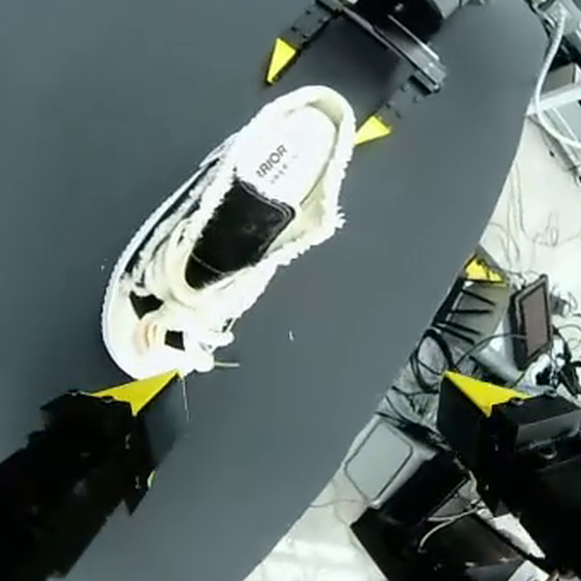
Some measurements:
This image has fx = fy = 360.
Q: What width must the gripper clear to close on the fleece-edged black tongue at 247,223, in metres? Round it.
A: Close to 0.04 metres.
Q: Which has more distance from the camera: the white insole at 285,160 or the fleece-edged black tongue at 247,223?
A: The white insole, it's more distant.
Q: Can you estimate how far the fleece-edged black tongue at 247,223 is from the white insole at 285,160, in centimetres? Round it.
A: 9 centimetres
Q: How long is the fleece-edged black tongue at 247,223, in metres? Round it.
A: It comes to about 0.06 metres.
